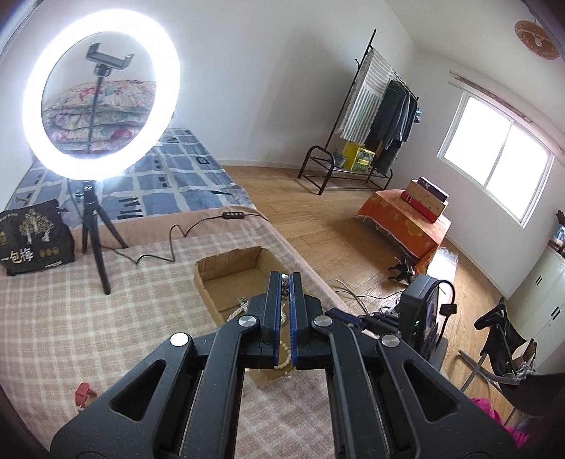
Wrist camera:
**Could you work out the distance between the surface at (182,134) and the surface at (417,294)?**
About 1.465 m.

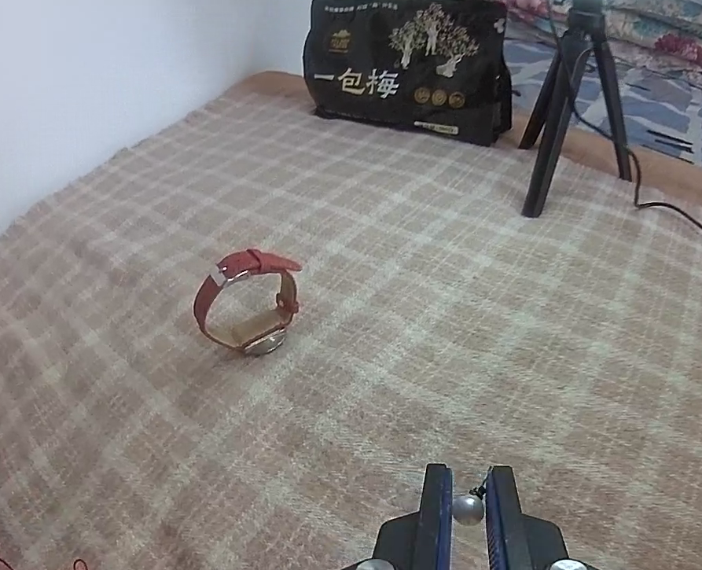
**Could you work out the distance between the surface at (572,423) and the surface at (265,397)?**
About 0.157 m.

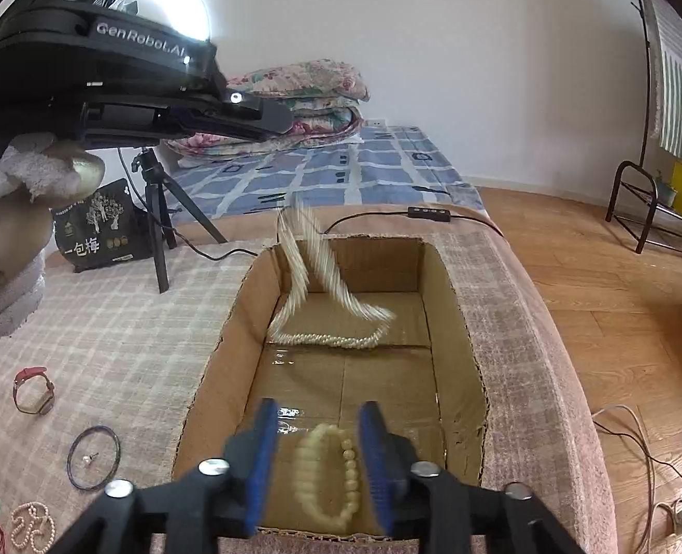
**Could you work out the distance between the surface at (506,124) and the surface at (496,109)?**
About 0.095 m.

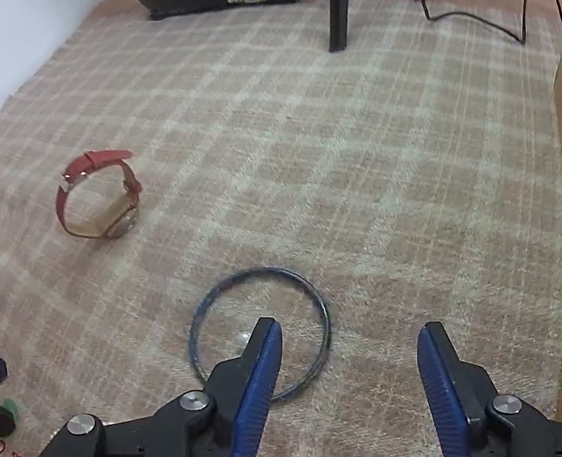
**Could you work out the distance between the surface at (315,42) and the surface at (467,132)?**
About 0.176 m.

